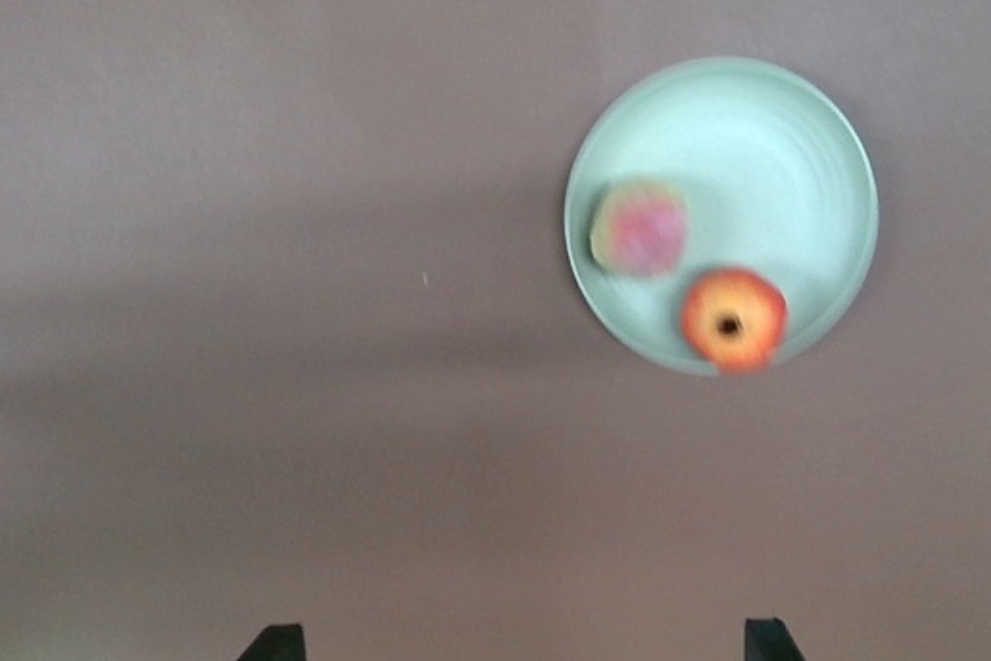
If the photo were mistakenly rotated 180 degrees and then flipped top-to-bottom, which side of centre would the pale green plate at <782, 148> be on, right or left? Left
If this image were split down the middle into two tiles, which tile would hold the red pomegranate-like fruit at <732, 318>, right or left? Right
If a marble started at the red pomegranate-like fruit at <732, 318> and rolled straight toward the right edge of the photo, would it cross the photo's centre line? No
